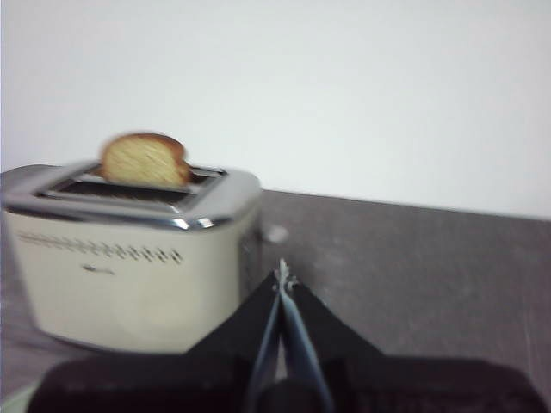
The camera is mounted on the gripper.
the toaster seen at column 139, row 268 width (inches):
6.7
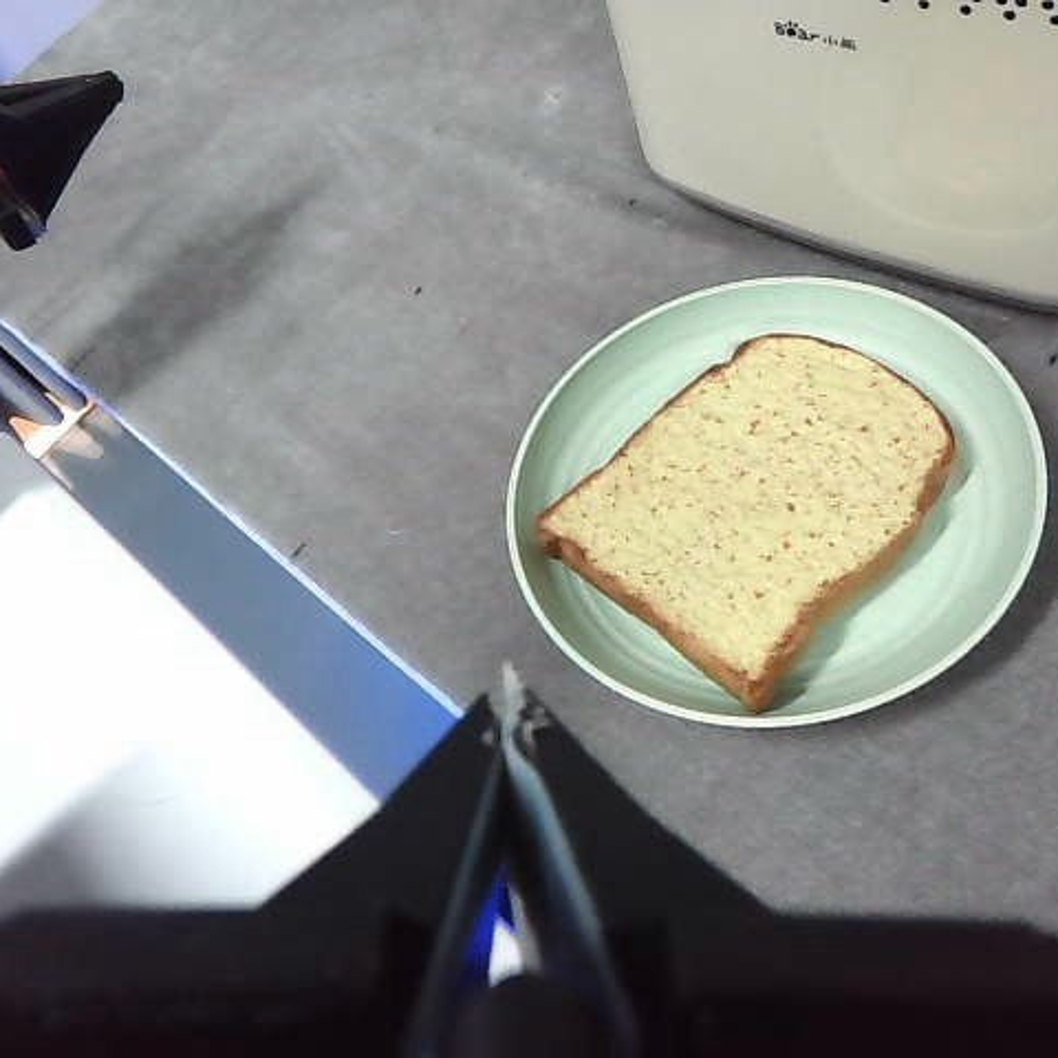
the bread seen at column 787, row 474 width (inches):
5.4
